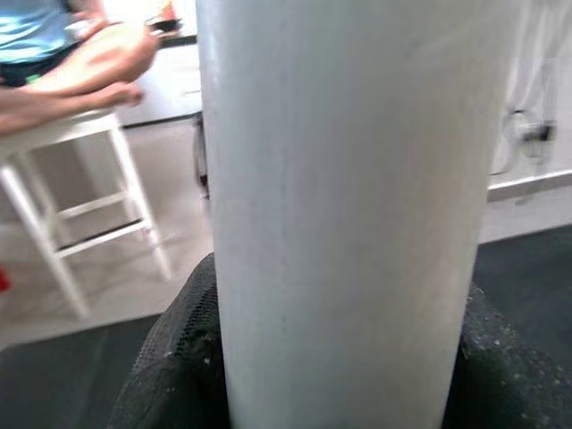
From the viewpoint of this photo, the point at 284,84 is 43 mm away.
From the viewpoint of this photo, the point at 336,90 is 42 mm away.
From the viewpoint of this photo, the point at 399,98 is 42 mm away.
